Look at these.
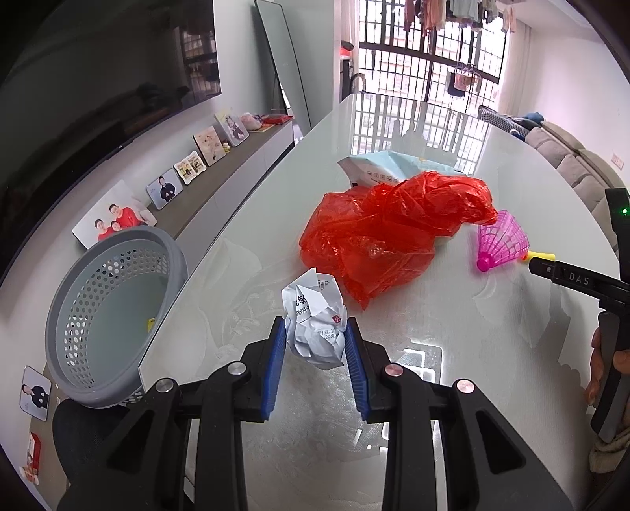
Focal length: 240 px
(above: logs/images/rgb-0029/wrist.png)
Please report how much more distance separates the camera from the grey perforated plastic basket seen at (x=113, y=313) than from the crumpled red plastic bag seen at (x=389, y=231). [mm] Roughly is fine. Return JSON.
{"answer_mm": 175}
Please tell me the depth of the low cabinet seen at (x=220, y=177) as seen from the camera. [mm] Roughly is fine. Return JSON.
{"answer_mm": 1018}
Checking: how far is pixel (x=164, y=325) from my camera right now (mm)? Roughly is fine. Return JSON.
{"answer_mm": 172}
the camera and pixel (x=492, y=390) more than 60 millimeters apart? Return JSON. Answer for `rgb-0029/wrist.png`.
{"answer": true}
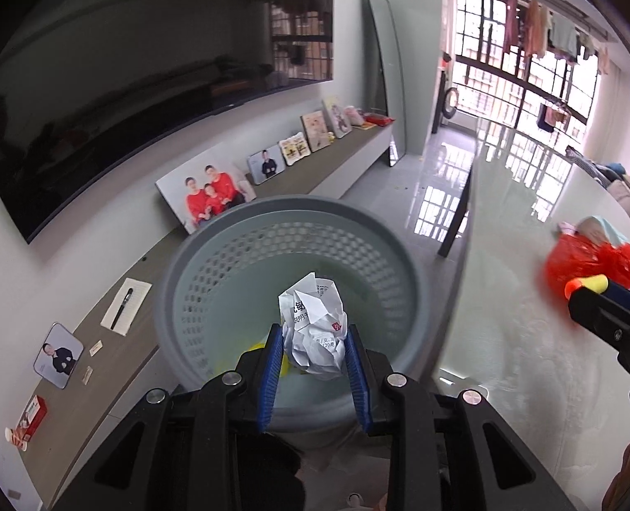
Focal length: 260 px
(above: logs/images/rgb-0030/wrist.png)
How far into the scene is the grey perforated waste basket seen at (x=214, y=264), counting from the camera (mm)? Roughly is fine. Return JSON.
{"answer_mm": 301}
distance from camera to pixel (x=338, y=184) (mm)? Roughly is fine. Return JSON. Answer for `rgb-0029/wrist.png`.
{"answer_mm": 299}
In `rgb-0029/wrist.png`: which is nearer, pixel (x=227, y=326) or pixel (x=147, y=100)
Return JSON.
{"answer": "pixel (x=227, y=326)"}
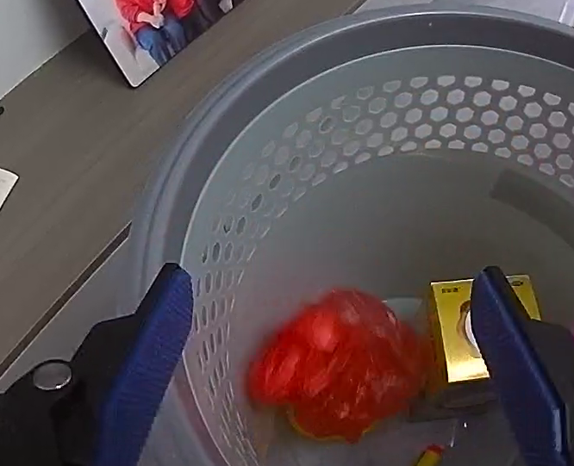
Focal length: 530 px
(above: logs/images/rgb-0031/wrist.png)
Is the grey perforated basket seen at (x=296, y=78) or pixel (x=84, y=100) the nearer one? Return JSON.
{"answer": "grey perforated basket seen at (x=296, y=78)"}
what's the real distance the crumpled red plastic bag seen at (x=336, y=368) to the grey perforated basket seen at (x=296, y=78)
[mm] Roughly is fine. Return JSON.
{"answer_mm": 153}
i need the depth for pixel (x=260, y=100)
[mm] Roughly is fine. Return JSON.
{"answer_mm": 208}
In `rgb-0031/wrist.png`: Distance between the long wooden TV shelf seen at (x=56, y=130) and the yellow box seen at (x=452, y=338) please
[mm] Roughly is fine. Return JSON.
{"answer_mm": 546}
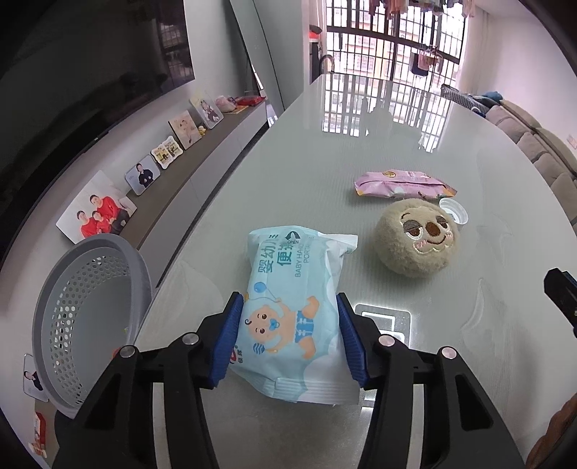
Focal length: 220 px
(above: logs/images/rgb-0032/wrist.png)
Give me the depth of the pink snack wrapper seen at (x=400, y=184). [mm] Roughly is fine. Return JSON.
{"answer_mm": 207}
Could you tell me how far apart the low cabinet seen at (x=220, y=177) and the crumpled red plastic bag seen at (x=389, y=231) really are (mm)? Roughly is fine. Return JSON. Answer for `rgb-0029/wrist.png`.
{"answer_mm": 1075}
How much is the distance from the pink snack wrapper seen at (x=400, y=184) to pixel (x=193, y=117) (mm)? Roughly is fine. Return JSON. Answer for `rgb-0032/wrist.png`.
{"answer_mm": 1289}
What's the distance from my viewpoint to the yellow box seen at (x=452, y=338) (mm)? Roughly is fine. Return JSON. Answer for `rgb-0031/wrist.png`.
{"answer_mm": 286}
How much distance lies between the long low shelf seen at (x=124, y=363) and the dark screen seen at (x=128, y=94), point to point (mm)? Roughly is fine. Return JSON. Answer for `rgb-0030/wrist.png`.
{"answer_mm": 665}
